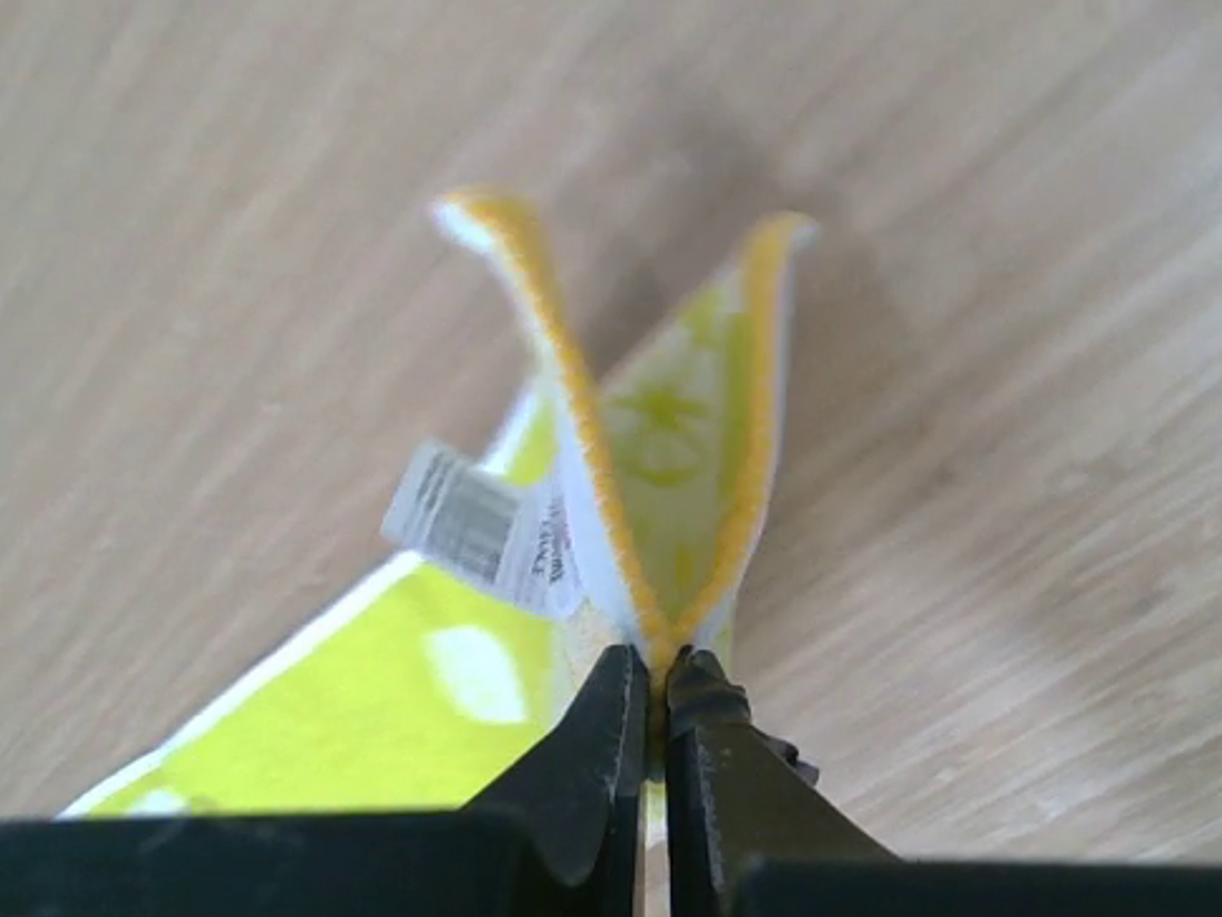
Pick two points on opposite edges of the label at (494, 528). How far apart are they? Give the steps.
Actual size: about 3.0 cm
Edge pixels: (471, 584), (512, 487)
Apparent size = sqrt((512 - 471)^2 + (584 - 487)^2) = 105 px
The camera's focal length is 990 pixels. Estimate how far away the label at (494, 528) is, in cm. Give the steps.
Depth = focal length * actual size / apparent size = 990 * 3.0 / 105 = 28.3 cm
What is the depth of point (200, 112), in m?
0.299
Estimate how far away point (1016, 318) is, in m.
0.227
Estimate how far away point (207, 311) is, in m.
0.317
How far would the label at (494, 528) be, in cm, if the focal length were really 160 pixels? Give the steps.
Depth = focal length * actual size / apparent size = 160 * 3.0 / 105 = 4.6 cm
